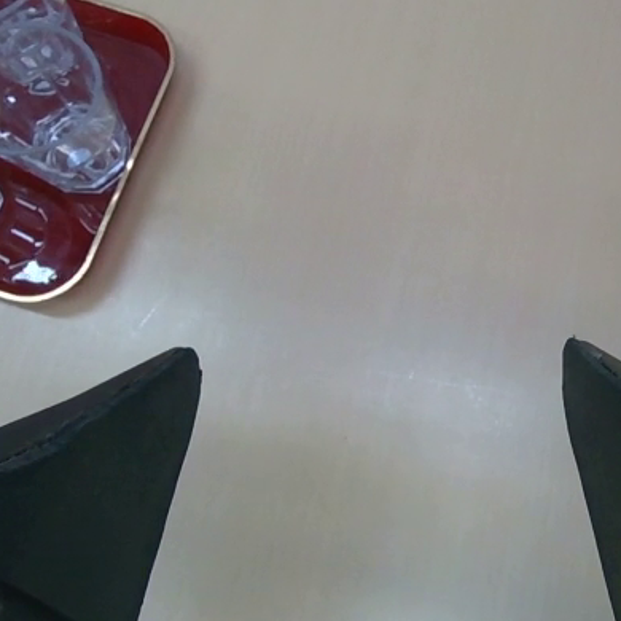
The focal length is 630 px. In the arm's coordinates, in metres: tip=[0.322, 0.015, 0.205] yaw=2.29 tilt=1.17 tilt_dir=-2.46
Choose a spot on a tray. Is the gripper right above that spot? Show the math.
Tray: pixel (131, 39)
Going straight down, the gripper lands at: (360, 419)
Gap right in the image ~ -0.131 m
Gap up in the image ~ 0.208 m
Image right, in the arm's axes = (cos(yaw), sin(yaw)) = (cos(2.29), sin(2.29)) = (-0.659, 0.752)
Image up, in the arm's axes = (-sin(yaw), cos(yaw)) = (-0.752, -0.659)
Move = gap right * image right + gap up * image up = -0.131 * (-0.659, 0.752) + 0.208 * (-0.752, -0.659) = (-0.070, -0.236) m
Goal = tip + move = (0.322, 0.015) + (-0.070, -0.236) = (0.252, -0.221) m
Distance to move = sqrt((-0.070)**2 + (-0.236)**2) = 0.246 m
Lined up (within 0.02 m)? 0.246 >= 0.02, so no
